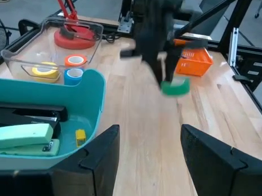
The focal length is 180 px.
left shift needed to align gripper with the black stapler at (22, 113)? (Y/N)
Y.

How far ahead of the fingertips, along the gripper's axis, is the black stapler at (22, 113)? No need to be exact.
0.21 metres.

